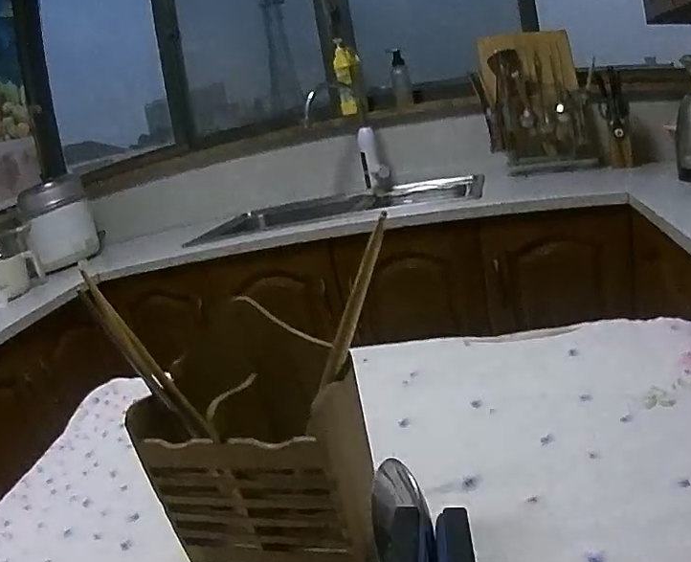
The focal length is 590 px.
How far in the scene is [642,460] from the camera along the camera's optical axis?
0.384m

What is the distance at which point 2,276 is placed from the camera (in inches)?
57.42

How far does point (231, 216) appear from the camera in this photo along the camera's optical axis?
1927 millimetres

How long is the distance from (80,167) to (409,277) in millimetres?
1613

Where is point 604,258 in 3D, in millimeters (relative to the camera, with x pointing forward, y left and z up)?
(1224, -573, 63)

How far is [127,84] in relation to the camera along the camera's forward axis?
212.7cm

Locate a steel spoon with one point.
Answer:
(396,493)

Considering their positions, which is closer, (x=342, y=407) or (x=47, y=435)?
(x=342, y=407)

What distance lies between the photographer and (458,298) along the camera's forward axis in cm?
132.8

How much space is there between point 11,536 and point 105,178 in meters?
1.853

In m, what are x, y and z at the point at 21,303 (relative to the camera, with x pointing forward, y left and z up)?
(1.407, 0.873, -0.032)

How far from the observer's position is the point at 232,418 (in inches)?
13.83

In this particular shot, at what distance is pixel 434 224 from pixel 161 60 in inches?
55.10

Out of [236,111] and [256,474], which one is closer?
[256,474]

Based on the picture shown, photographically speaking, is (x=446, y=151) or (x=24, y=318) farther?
(x=446, y=151)

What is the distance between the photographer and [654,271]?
1.034 m

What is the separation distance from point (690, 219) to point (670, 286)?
0.433 feet

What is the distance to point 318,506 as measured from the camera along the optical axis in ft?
1.083
